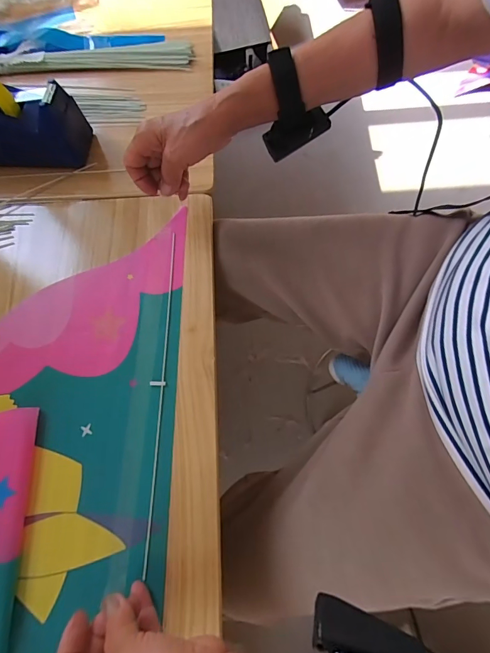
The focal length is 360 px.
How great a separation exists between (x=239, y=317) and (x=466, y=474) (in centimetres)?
31.2

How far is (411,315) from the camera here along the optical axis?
0.40m

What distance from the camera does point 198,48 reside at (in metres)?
0.53

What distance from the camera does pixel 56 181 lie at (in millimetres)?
469

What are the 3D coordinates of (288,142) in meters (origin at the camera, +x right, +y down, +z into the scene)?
(0.046, -0.200, 0.371)

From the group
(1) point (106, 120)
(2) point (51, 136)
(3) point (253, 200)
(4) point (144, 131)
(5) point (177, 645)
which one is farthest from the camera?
(3) point (253, 200)

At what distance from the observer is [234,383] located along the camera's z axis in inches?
36.30

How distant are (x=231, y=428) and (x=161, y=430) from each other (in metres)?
0.52

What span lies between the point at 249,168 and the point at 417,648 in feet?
3.03

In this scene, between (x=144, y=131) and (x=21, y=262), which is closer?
(x=144, y=131)

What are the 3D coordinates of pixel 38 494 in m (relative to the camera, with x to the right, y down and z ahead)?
(-0.207, 0.163, 0.379)

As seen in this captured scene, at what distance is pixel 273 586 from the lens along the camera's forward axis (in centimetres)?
44.6

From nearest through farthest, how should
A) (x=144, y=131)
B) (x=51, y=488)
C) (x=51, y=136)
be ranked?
(x=144, y=131) < (x=51, y=488) < (x=51, y=136)

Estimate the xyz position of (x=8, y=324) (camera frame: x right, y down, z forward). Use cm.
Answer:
(-28.3, -0.5, 42.4)

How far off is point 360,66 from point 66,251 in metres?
0.39

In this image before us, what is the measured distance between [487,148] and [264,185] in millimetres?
697

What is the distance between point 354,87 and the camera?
32.5 centimetres

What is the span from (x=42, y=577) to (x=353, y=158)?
1128 mm

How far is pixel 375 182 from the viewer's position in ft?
3.58

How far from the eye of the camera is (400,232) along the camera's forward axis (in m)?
0.42

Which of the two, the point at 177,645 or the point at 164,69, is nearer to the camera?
the point at 177,645

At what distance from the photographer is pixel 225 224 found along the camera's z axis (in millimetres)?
474

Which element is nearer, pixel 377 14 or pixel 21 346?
pixel 377 14
